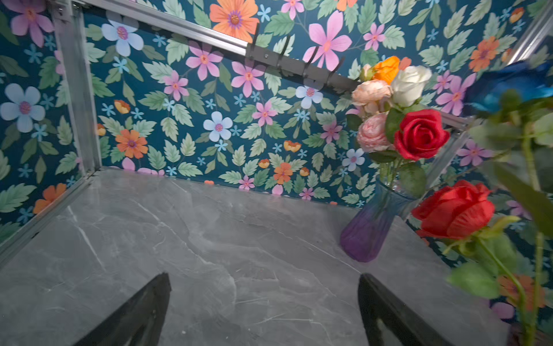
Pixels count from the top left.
> is the point at (218, 250) nearer to camera compared to the point at (429, 18)
Yes
> depth from camera for the point at (428, 172)
Report lengths in metres.
0.785 m
> How far is the point at (441, 268) from the point at (218, 250)? Report lengths in metres.
0.718 m
> How much is the distance from the point at (428, 172) to the point at (155, 11)? Report lengths in metres.
1.036 m
> Which has the lower depth value, the point at (441, 268) or the point at (126, 25)?
The point at (126, 25)
> Could you estimate how far the point at (409, 108) is from the camera? Report lengths in metres.
0.330 m
> Quick one: depth of the point at (155, 11)? Report lengths in metres.
0.439 m
